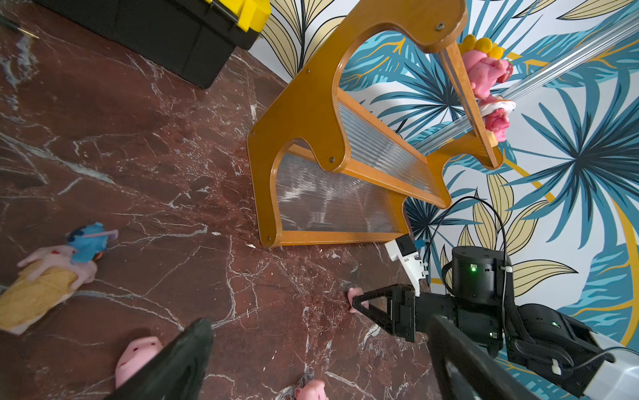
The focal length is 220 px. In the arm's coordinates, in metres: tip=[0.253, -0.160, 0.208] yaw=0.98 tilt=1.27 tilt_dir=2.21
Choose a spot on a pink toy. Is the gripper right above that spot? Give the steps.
Pink toy: at (143, 349)
Going straight down, the gripper lands at: (159, 355)
Error right in the picture ≈ -0.020 m
Error up in the picture ≈ 0.002 m
Picture right, in the arm's axes = (cos(yaw), sin(yaw)) = (cos(0.98), sin(0.98)) = (0.557, 0.830)
Picture up, in the arm's axes = (-sin(yaw), cos(yaw)) = (-0.830, 0.557)
Move = error right · picture right + error up · picture up = -0.020 · (0.557, 0.830) + 0.002 · (-0.830, 0.557) = (-0.013, -0.015) m
New position = tip + move = (0.253, -0.160) + (-0.013, -0.015) = (0.240, -0.175) m
Length of the move = √((-0.013)² + (-0.015)²) = 0.01985 m
Lined up (within 0.02 m)? 0.01985 < 0.02, so yes
